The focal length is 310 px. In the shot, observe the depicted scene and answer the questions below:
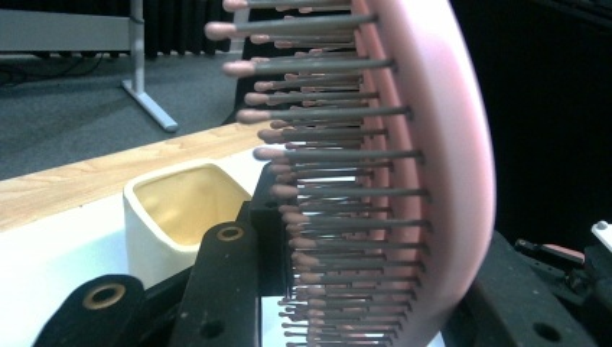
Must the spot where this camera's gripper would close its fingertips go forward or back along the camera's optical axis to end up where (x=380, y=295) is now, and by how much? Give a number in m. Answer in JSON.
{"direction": "back", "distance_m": 0.043}

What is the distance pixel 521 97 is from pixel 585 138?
15.9cm

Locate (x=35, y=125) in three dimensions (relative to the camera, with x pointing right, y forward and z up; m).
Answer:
(-1.113, 1.278, 0.201)

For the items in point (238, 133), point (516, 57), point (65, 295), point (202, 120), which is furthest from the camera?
point (202, 120)

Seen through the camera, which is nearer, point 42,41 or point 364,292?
point 364,292

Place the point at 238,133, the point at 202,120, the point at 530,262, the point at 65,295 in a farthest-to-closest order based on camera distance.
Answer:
the point at 202,120, the point at 238,133, the point at 530,262, the point at 65,295

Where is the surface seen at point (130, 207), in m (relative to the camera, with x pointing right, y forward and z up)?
(-0.119, 0.211, -0.023)

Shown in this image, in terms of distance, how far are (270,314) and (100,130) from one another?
141.7 centimetres

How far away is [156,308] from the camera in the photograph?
0.064 metres

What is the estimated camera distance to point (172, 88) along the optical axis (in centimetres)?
182.9

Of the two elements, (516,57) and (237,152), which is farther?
(516,57)

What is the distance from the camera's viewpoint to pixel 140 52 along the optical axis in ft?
4.948

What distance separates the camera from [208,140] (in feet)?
1.707

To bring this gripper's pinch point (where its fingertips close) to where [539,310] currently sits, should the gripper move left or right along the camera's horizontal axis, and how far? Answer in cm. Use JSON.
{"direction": "right", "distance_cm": 3.0}

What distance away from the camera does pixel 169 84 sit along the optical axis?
73.33 inches

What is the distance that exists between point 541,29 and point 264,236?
91.9 centimetres

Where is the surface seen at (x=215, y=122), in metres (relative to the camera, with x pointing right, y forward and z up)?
(-0.488, 1.695, 0.280)

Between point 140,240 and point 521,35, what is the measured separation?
2.979ft

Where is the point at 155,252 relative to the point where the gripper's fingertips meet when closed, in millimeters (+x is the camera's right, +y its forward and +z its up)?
(-109, 93, -44)

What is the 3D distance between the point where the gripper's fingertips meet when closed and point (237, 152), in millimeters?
412

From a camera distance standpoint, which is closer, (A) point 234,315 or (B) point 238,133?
(A) point 234,315

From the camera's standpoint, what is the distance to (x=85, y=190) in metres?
0.369

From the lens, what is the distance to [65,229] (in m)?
0.302

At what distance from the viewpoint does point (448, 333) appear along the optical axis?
69 millimetres

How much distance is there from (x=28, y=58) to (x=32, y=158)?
84.9 centimetres

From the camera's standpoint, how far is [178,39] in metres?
2.067

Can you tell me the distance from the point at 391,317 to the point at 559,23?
0.915 m
